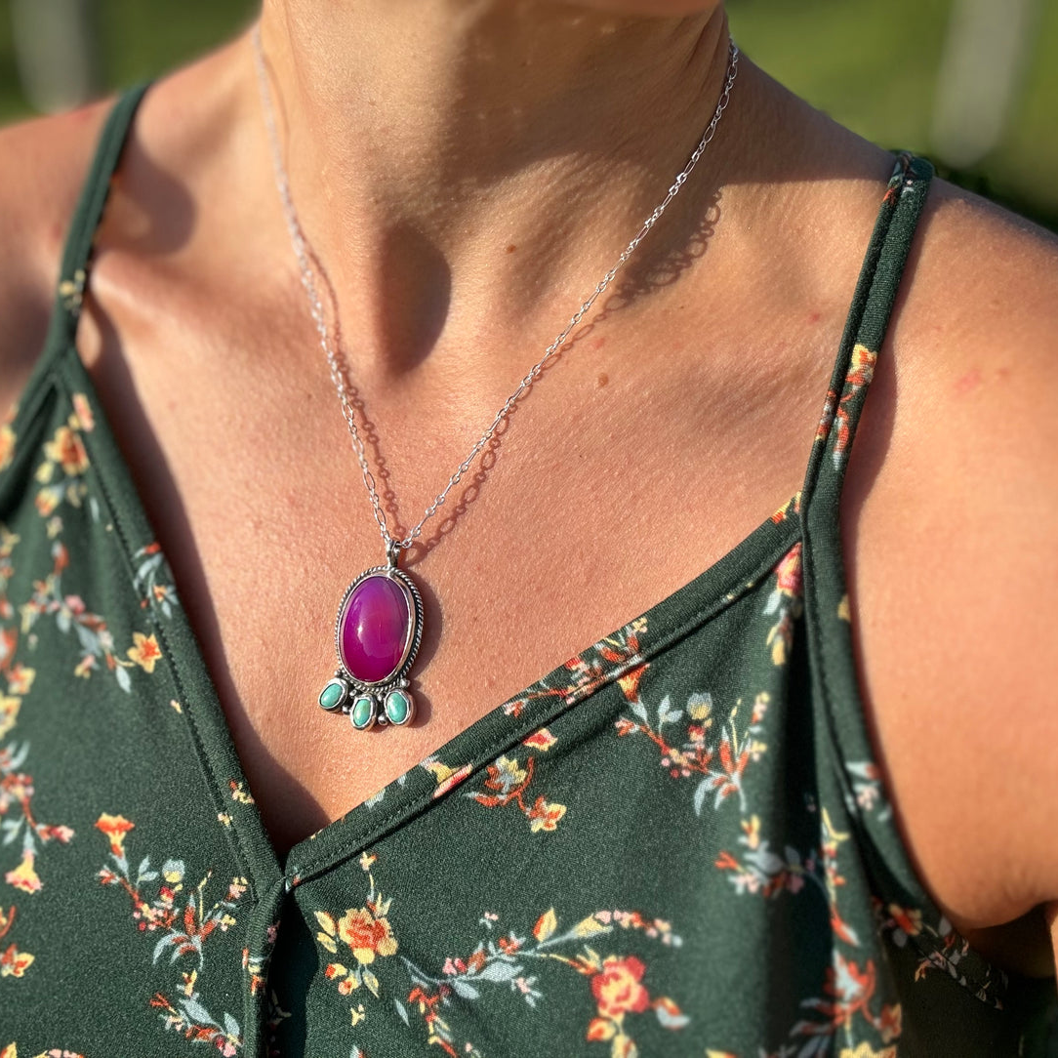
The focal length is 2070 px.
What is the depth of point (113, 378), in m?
0.550
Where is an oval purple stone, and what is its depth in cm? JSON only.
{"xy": [375, 628], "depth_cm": 49.2}
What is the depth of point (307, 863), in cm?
47.5
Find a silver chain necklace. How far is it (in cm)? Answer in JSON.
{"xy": [389, 587], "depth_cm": 49.6}
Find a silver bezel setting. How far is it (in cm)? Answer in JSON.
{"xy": [400, 665], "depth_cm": 48.9}
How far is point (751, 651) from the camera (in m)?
0.462
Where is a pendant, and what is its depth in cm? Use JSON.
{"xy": [377, 646], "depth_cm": 49.1}
